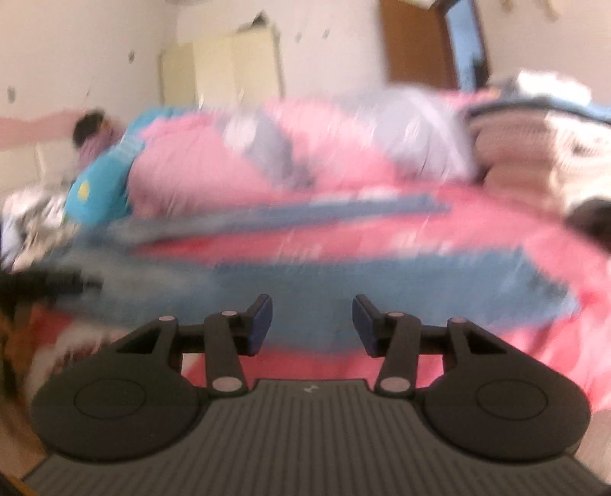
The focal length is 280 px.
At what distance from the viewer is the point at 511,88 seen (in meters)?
0.372

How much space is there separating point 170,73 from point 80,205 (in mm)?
1966

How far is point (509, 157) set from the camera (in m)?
0.443

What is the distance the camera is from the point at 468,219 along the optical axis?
381 millimetres

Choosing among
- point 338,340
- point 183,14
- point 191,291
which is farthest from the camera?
point 183,14

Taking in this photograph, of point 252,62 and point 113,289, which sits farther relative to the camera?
point 252,62

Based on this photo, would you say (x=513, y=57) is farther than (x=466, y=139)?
Yes

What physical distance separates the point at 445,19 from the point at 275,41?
179.0 centimetres

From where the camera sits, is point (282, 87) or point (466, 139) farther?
point (282, 87)

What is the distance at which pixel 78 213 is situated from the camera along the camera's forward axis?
665 mm

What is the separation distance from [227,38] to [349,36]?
116.1 centimetres

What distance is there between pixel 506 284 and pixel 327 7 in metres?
2.982

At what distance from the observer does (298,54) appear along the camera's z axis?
2.318 meters

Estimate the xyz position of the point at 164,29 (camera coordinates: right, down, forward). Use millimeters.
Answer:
(-1418, -2007, 1950)

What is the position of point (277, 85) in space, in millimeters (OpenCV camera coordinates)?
(-274, -1242, 2114)

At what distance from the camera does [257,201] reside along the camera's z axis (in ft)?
2.166

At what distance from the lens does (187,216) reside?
0.605 m

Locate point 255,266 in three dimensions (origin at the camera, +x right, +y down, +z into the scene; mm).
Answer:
(-62, 35, 315)

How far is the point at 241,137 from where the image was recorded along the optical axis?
0.654 m

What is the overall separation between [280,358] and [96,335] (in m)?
0.189

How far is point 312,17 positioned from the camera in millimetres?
2181

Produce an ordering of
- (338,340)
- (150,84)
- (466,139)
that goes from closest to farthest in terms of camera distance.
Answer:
1. (338,340)
2. (466,139)
3. (150,84)

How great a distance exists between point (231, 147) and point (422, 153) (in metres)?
0.457
